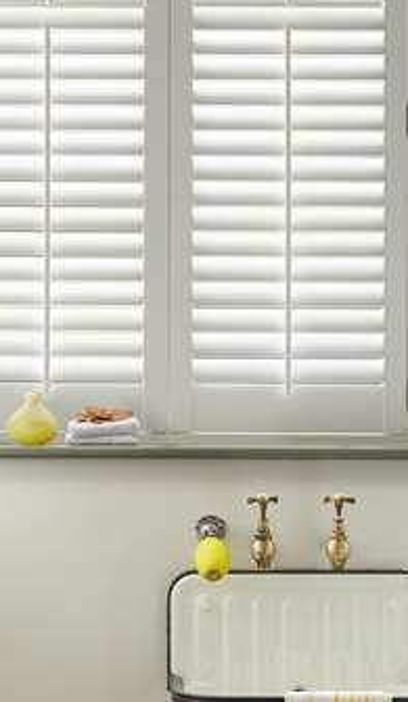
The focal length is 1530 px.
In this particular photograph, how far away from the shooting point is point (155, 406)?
9.78 feet

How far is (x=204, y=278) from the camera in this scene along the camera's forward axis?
2972 mm

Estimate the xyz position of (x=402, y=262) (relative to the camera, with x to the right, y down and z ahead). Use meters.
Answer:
(0.39, -0.17, 2.99)

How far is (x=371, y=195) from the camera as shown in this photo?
298 centimetres

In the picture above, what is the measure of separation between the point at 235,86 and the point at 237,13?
14cm

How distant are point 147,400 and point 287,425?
279 mm

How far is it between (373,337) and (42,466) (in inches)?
27.2

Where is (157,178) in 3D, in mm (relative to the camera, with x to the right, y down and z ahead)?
(-90, -337, 2965)

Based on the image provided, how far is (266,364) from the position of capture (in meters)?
2.99

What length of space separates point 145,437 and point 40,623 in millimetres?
407

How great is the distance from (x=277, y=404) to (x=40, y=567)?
0.55m

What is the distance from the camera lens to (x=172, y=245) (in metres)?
2.97

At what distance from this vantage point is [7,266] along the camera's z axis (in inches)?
117

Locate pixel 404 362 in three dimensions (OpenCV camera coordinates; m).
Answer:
(0.39, 0.02, 2.99)

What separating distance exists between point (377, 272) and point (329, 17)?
507 mm

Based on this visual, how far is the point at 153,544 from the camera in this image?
295 centimetres

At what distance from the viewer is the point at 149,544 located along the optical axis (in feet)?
9.68

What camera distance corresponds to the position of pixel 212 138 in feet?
9.75
